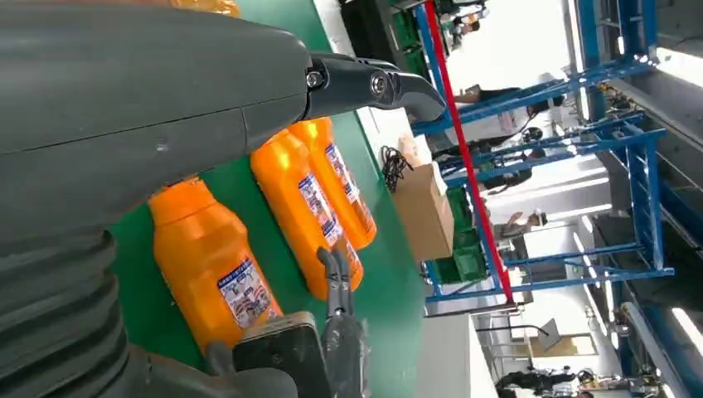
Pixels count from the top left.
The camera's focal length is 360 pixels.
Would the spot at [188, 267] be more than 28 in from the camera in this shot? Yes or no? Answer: No.
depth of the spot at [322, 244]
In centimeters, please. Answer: Its depth is about 47.7 cm.
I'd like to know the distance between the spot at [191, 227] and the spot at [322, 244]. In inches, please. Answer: It's about 8.0 in.
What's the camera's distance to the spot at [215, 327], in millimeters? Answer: Its depth is about 296 mm.
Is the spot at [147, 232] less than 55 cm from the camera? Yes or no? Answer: Yes.
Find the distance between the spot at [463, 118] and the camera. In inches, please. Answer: Around 98.0 in.
